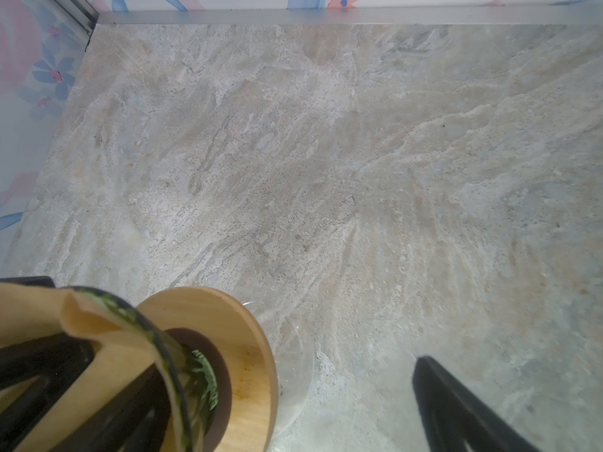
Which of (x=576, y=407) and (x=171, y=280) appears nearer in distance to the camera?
(x=576, y=407)

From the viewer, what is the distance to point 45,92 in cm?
39.7

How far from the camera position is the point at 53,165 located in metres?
0.345

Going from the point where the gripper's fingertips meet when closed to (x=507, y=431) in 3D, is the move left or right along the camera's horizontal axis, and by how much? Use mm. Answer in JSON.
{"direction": "right", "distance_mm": 52}

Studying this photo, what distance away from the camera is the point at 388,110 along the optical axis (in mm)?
263

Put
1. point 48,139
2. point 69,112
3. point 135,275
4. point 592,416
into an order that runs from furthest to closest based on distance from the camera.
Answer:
1. point 48,139
2. point 69,112
3. point 135,275
4. point 592,416

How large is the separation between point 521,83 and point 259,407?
1.078 ft

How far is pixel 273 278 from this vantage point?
25.3 cm

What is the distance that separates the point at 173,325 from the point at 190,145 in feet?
0.759

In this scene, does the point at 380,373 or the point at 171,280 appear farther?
the point at 171,280

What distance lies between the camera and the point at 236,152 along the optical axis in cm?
29.0

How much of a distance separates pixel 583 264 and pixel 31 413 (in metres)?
0.340

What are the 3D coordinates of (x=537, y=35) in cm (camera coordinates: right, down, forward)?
(22.6, -17.0, 24.8)

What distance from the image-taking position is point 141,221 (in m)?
0.297

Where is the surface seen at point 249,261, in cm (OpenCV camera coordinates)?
(-5.4, 3.4, 26.1)

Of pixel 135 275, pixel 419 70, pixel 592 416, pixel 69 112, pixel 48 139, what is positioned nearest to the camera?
pixel 592 416

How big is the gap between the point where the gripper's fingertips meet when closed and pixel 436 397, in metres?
0.048

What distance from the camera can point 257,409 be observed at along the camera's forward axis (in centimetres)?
11.7

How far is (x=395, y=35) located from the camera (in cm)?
27.8

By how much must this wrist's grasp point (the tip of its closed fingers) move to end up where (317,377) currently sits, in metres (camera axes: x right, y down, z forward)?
(0.017, 0.077, 0.133)

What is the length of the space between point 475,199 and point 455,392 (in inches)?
8.03

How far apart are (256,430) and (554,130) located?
316mm

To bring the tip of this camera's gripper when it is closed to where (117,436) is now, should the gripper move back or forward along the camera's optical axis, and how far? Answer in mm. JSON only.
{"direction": "back", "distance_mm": 37}

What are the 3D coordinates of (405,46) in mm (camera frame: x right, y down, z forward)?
(111, -180, 273)

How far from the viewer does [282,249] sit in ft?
0.842

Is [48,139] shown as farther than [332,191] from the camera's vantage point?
Yes

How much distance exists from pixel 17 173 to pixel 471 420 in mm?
591
